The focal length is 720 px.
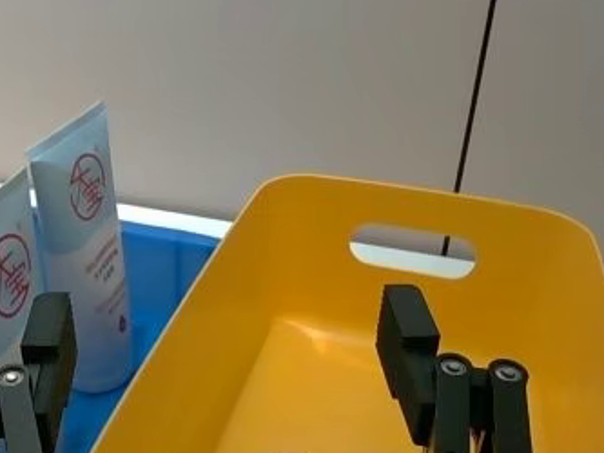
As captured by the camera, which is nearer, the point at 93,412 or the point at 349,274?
the point at 93,412

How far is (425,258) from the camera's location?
62.4cm

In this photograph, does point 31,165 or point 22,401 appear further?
point 31,165

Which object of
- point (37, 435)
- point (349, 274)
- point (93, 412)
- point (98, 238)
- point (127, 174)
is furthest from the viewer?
point (127, 174)

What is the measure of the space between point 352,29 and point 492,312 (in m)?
0.240

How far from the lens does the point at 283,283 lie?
0.505 metres

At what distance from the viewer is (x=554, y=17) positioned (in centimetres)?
54.2

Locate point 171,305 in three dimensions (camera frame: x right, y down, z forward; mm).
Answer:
(-96, 58, 515)

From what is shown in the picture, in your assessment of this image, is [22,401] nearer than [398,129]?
Yes

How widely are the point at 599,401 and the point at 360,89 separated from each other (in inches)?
12.49

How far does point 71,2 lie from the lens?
0.588 meters

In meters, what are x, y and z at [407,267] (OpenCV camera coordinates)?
(0.084, 0.034, 0.605)

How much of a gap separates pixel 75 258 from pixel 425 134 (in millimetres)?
325

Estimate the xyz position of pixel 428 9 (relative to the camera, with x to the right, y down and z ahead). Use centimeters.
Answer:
(9.3, -16.2, 55.2)

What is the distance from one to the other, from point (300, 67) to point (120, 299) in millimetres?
259

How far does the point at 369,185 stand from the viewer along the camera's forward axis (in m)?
0.458

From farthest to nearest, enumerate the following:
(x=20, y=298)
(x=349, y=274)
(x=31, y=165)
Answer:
(x=349, y=274)
(x=31, y=165)
(x=20, y=298)

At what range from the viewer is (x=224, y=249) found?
0.397m

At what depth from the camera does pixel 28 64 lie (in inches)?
24.50

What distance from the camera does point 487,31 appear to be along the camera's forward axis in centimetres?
55.6

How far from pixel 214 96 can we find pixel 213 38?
0.050 metres

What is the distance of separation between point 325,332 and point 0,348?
258 millimetres

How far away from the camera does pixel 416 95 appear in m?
0.585
